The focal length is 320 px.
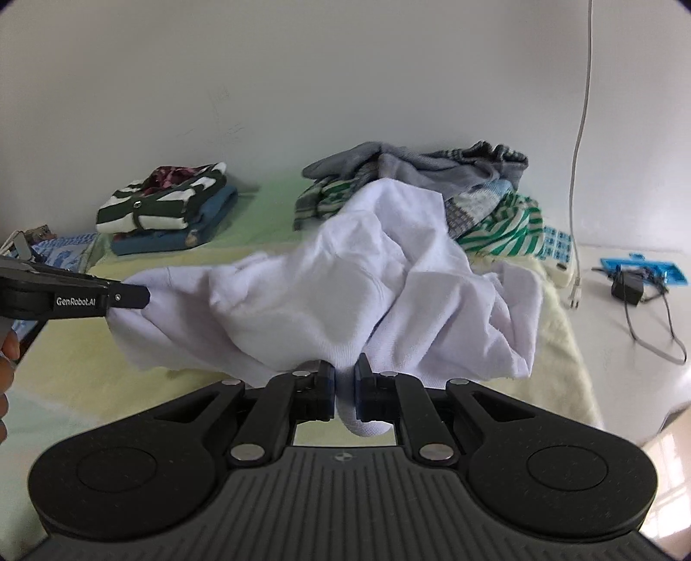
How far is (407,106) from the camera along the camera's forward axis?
0.512m

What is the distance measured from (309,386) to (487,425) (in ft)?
0.185

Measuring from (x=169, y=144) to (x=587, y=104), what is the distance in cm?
89.1

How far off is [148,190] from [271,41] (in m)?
0.354

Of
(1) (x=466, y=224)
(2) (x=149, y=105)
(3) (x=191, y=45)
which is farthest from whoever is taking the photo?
(2) (x=149, y=105)

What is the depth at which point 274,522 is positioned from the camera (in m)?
0.039

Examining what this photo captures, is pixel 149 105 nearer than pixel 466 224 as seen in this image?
No

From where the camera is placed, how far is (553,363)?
0.250 metres

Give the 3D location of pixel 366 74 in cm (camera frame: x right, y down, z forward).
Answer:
(3.5, -37.1, 48.5)

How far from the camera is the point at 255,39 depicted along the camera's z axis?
450 mm

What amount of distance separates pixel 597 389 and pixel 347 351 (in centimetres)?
42.4

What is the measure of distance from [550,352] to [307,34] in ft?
1.981

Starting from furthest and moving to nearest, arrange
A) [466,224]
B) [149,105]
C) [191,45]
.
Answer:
[149,105] > [191,45] > [466,224]

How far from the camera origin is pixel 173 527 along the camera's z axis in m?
0.034

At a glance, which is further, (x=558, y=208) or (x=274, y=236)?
(x=558, y=208)

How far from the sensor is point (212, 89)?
0.516 m

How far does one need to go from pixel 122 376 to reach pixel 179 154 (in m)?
0.520

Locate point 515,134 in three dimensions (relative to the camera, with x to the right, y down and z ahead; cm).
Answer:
(32.2, -28.3, 50.4)

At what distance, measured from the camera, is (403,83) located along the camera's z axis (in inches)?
19.14

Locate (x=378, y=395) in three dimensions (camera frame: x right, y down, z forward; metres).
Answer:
(0.010, 0.035, 0.097)

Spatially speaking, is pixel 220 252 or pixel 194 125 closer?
pixel 220 252

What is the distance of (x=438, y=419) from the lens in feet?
0.233

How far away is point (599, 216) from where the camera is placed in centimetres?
56.1
